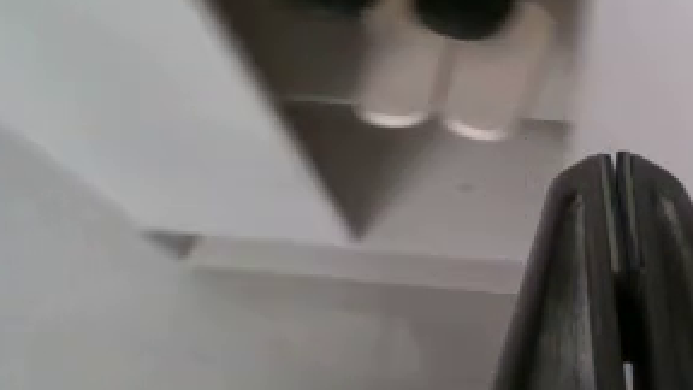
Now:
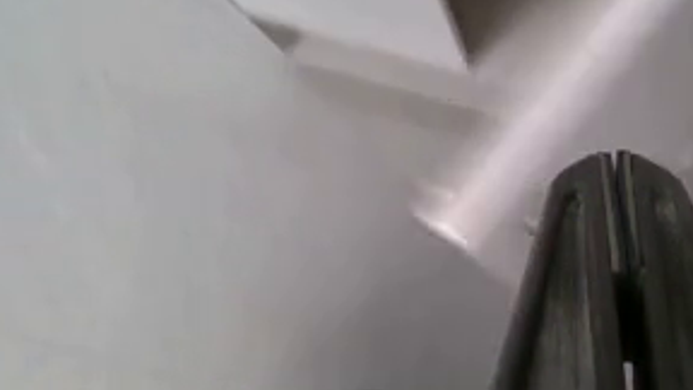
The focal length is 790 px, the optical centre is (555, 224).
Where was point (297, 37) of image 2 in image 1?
[194, 241]
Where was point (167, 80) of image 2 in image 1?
[70, 307]
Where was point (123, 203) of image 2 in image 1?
out of view
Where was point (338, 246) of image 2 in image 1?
out of view
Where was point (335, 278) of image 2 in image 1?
out of view
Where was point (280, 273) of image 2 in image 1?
out of view
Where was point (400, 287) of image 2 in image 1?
out of view
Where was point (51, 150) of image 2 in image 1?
out of view
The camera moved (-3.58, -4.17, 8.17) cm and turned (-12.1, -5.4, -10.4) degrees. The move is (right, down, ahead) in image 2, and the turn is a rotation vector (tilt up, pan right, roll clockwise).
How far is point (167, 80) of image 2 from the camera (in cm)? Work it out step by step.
Match in image 1: (70, 307)
Lens distortion: small
Without the rotation = (70, 307) rotated by (12.1, 5.4, 10.4) degrees = (170, 61)
Disparity in y = 61 − 80 = -19 px
Pixels from centre = 61 − 224 = -163 px
Depth = (focal length × move down − pixels from centre × move ahead) ÷ disparity = (790 × (-4.17) − (-163) × 8.17) ÷ (-19) = (-3294.3 − (-1331.71)) ÷ (-19) = -1962.59 ÷ (-19) = 103.3 cm
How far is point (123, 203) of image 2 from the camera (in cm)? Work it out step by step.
Match in image 1: out of view, so can't triangulate
Depth by eye ≈ 101.3 cm
